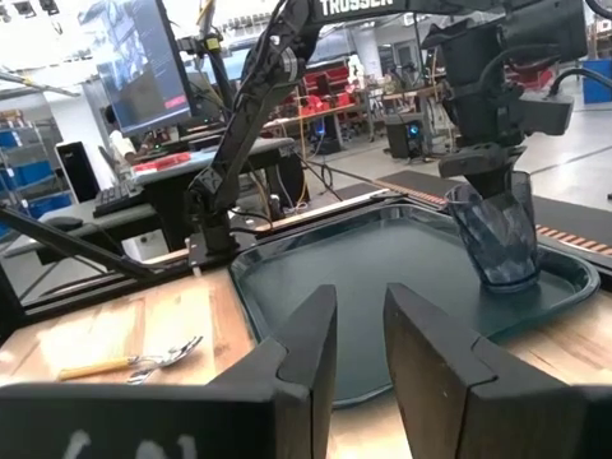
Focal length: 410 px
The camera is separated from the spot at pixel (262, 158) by 139.2 cm.
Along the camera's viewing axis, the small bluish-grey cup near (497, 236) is 43.3 cm out.
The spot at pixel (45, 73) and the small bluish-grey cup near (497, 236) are 470.0 cm apart.
